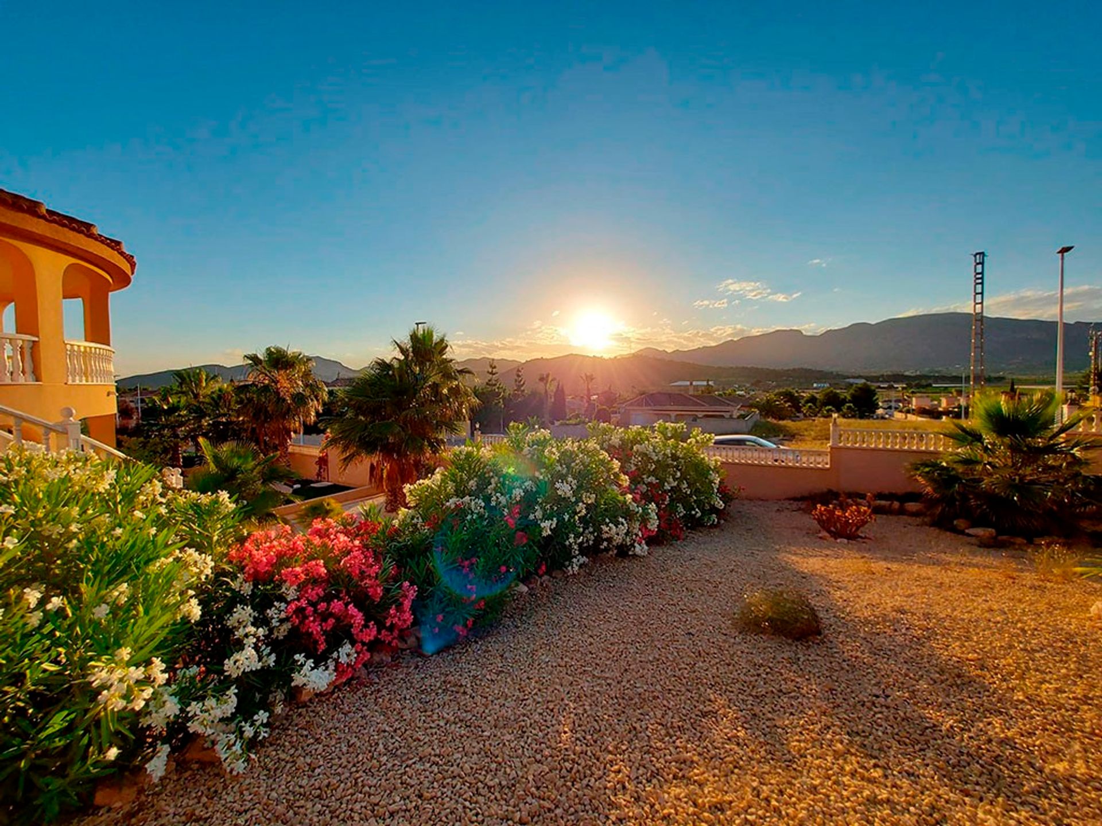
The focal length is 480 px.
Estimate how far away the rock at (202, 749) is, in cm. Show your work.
Opposite edges: (181, 755), (218, 755)
Actual size ≈ 20.4 cm
Size in pixels = 218 − 181 = 37 px
Depth = focal length × actual size / size in pixels = 480 × 20.4 / 37 = 264.6 cm
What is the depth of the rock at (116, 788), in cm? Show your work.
Opposite edges: (92, 801), (145, 783)
Actual size ≈ 27.0 cm
Size in pixels = √((145 − 92)² + (801 − 783)²) = 56 px
Depth = focal length × actual size / size in pixels = 480 × 27.0 / 56 = 231.4 cm
